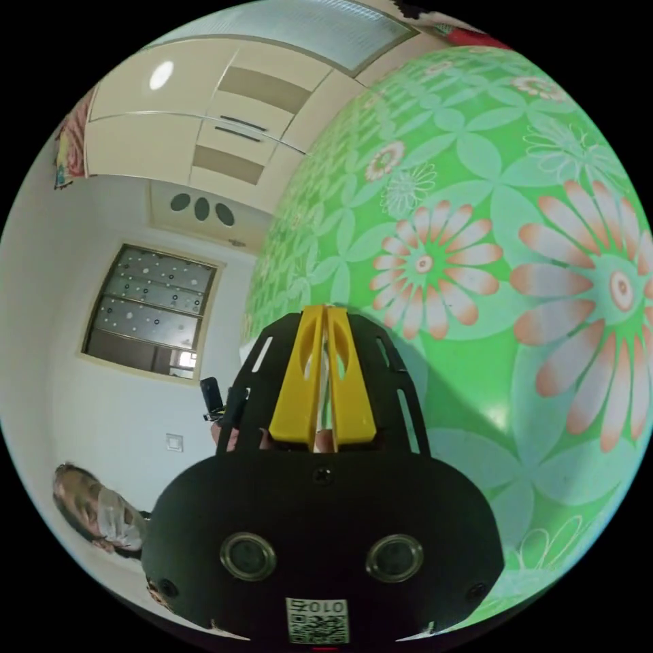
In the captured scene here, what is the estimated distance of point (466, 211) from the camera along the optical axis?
85 mm

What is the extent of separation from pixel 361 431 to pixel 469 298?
85mm

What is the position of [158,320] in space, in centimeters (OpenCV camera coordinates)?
(-185.9, -15.3, 159.2)

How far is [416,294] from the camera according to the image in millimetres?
113

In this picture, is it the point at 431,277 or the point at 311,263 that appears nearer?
the point at 431,277

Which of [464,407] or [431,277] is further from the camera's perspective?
[431,277]

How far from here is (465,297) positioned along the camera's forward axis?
86 millimetres

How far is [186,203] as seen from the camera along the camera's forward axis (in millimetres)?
1354

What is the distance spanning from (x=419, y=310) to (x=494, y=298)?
1.82 inches

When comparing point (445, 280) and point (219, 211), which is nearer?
point (445, 280)

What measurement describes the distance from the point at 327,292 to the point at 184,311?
2.269 metres

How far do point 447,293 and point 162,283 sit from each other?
2582 millimetres

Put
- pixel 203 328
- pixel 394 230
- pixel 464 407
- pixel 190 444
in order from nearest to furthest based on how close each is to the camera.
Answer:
pixel 464 407 < pixel 394 230 < pixel 190 444 < pixel 203 328

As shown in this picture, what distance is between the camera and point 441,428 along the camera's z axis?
0.084 meters

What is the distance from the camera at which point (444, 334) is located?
3.69 inches

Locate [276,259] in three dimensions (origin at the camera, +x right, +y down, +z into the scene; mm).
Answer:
(-131, -189, 449)

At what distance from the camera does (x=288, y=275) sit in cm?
33.3

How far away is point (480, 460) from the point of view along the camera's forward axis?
0.201 feet

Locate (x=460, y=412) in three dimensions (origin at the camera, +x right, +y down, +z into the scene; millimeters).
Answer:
(66, 39, 77)

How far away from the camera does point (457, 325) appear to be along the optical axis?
0.289 feet

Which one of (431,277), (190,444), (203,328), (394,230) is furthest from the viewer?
(203,328)

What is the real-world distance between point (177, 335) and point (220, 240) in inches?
48.07
